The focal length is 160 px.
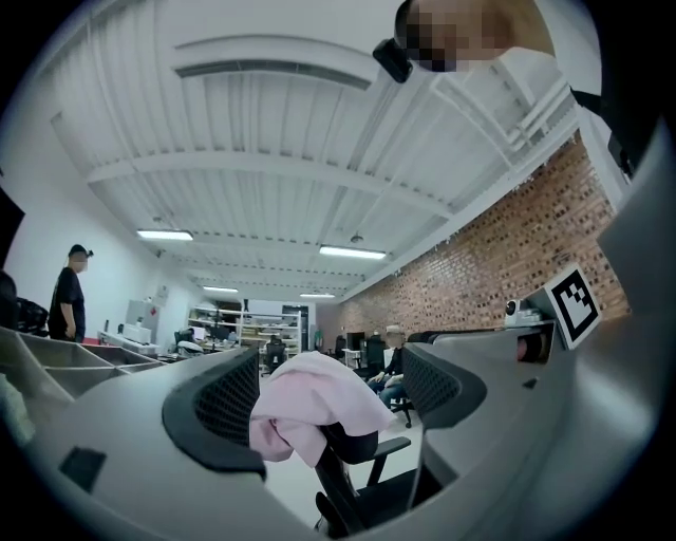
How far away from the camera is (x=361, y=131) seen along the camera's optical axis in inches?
49.92

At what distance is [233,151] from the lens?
1.305 metres

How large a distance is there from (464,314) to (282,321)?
4.688 meters

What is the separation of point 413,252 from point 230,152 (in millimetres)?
3204

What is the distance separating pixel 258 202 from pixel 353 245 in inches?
79.61

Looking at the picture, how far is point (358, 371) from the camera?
2.860m

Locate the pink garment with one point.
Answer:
(312, 407)

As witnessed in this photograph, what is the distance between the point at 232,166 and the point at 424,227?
3.028m

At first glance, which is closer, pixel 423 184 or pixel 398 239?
pixel 423 184

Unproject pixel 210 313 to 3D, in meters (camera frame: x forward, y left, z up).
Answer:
(4.348, 4.115, -1.503)

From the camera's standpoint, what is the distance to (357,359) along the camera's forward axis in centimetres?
332.0

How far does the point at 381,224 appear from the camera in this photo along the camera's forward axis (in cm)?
266.7

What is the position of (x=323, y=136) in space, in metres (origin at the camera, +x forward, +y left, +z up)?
(1.318, 0.122, 1.297)

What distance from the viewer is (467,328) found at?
68.57 inches

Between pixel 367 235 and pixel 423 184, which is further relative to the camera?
pixel 367 235

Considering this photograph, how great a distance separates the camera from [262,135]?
48.62 inches

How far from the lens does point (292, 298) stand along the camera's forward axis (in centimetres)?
493.7

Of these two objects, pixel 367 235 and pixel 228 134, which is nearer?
pixel 228 134
